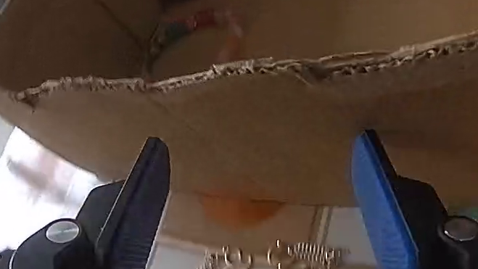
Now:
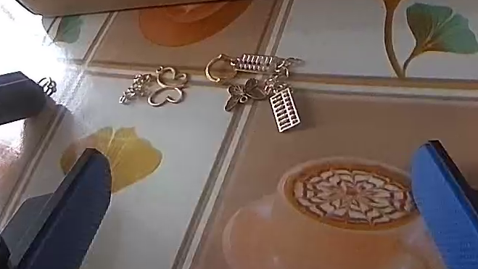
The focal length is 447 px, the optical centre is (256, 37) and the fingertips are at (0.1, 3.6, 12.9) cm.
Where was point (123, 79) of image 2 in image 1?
[193, 255]
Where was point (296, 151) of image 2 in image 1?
out of view
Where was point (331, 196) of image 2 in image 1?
out of view
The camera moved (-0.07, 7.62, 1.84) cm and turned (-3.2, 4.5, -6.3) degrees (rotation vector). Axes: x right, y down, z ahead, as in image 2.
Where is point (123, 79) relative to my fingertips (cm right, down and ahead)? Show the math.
Match in image 1: (193, 255)
Lens distortion: too large to triangulate
Depth ~ 19.1 cm
Right of the camera ~ -5.9 cm
Down from the camera ~ 1.9 cm
From the fingertips = (right, down, depth) - fingertips = (-5.9, 1.9, 19.1) - (0.1, 3.6, 12.9) = (-6.0, -1.7, 6.2) cm
Would the fingertips close on that exact spot? no
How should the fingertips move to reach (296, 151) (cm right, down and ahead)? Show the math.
Match in image 1: out of view, so can't triangulate
Depth ~ 13.9 cm
Right of the camera = (x - centre x) * depth / focal length = (296 - 256) * 13.9 / 447 = 1.2 cm
Down from the camera = (y - centre y) * depth / focal length = (151 - 37) * 13.9 / 447 = 3.5 cm
From the fingertips = (right, down, depth) - fingertips = (1.2, 3.5, 13.9) - (0.1, 3.6, 12.9) = (1.1, -0.1, 1.0) cm
Would the fingertips close on that exact spot? maybe
